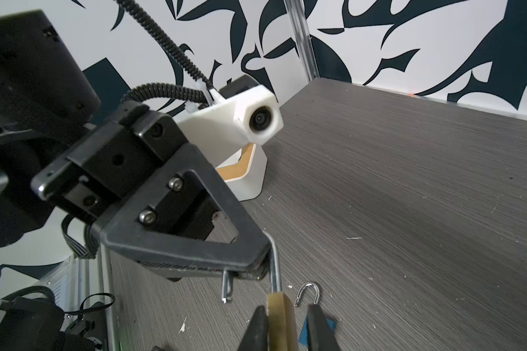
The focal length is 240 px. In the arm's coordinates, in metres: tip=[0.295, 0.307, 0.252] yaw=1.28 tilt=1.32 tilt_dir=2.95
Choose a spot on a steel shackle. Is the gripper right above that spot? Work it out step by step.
Steel shackle: at (274, 263)
Where the gripper would land: (285, 317)
Offset right in the picture ≈ -0.007 m
Offset up in the picture ≈ 0.023 m
Picture right, in the arm's axes = (cos(yaw), sin(yaw)) = (cos(1.28), sin(1.28)) = (0.287, 0.958)
Picture up, in the arm's axes = (-sin(yaw), cos(yaw)) = (-0.958, 0.287)
Move = offset right * picture right + offset up * picture up = -0.007 * (0.287, 0.958) + 0.023 * (-0.958, 0.287) = (-0.024, 0.000) m
Target = tip + move = (0.295, 0.307) + (-0.024, 0.000) = (0.271, 0.307) m
Length of the move = sqrt((-0.024)^2 + 0.000^2) = 0.024 m
Lined up (within 0.02 m)? 0.024 >= 0.02, so no
